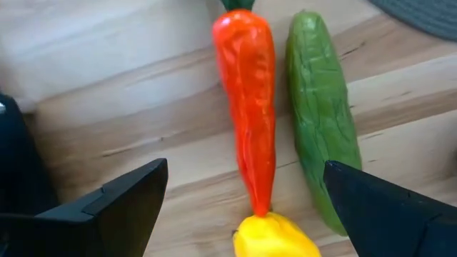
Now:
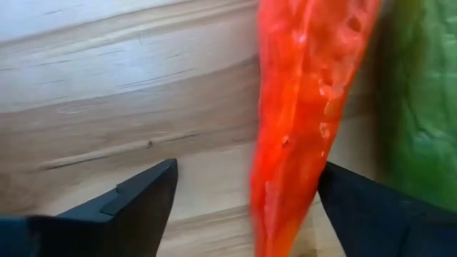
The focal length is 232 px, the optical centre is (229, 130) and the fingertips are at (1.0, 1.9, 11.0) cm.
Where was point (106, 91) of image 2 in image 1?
[136, 109]
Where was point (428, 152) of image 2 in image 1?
[306, 132]
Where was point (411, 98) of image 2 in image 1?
[296, 103]
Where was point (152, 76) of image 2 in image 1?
[161, 98]
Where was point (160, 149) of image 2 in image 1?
[168, 141]
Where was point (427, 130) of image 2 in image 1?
[304, 120]
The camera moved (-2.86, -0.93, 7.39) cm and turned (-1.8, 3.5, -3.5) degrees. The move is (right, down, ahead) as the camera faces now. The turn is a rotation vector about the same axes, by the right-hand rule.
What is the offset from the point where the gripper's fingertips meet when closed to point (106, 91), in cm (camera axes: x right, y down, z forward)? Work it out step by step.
Same point in image 1: (136, 109)
Lens distortion: small
With the camera's turn undone = (136, 109) rotated by (1.8, -3.5, 3.5) degrees = (120, 95)
Parallax in x = 120 - 106 = 14 px
Pixels from centre = 120 - 229 = -109 px
Depth = (focal length · move right - pixels from centre · move ahead) / parallax = (232 · (-2.86) - (-109) · 7.39) / 14 = (-663.52 - (-805.51)) / 14 = 141.99 / 14 = 10.1 cm
Right of the camera = (x - centre x) · depth / focal length = (106 - 229) · 10.1 / 232 = -5.4 cm
Down from the camera = (y - centre y) · depth / focal length = (91 - 130) · 10.1 / 232 = -1.7 cm
Offset = (right, down, depth) - fingertips = (-5.4, -1.7, 10.1) - (1.0, 1.9, 11.0) = (-6.4, -3.6, -0.9) cm
Between the fingers? no
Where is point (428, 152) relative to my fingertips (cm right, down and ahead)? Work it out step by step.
Same point in image 1: (306, 132)
Lens distortion: small
With the camera's turn undone = (306, 132) rotated by (1.8, -3.5, 3.5) degrees = (291, 129)
Parallax in x = 291 - 428 = -137 px
Pixels from centre = 291 - 229 = 62 px
Depth = (focal length · move right - pixels from centre · move ahead) / parallax = (232 · (-2.86) - 62 · 7.39) / (-137) = (-663.52 - 458.18) / (-137) = -1121.7 / (-137) = 8.2 cm
Right of the camera = (x - centre x) · depth / focal length = (428 - 229) · 8.2 / 232 = 7.0 cm
Down from the camera = (y - centre y) · depth / focal length = (152 - 130) · 8.2 / 232 = 0.8 cm
Offset = (right, down, depth) - fingertips = (7.0, 0.8, 8.2) - (1.0, 1.9, 11.0) = (6.0, -1.1, -2.8) cm
Between the fingers? no
